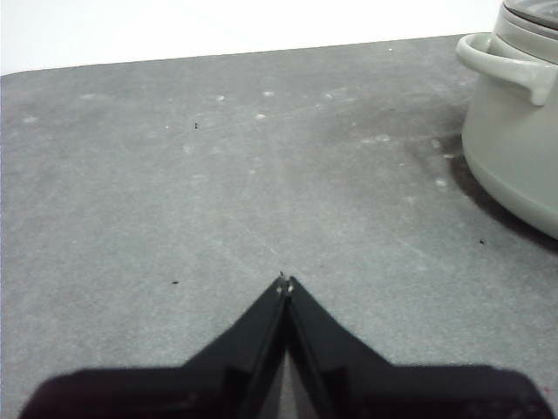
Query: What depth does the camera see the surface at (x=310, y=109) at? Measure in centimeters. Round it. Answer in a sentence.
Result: Relative to the camera, the surface at (x=310, y=109) sits at a depth of 49 cm.
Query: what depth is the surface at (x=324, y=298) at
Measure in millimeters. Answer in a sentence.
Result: The camera sees the surface at (x=324, y=298) at a depth of 254 mm.
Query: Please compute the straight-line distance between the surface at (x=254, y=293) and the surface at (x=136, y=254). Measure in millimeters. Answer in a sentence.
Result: The surface at (x=254, y=293) and the surface at (x=136, y=254) sit about 98 mm from each other.
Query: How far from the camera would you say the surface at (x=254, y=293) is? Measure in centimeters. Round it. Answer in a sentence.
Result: Looking through the camera, the surface at (x=254, y=293) is about 26 cm away.
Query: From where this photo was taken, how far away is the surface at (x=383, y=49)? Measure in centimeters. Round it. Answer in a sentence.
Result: The surface at (x=383, y=49) sits 67 cm from the camera.
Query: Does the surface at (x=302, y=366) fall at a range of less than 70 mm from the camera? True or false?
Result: False.
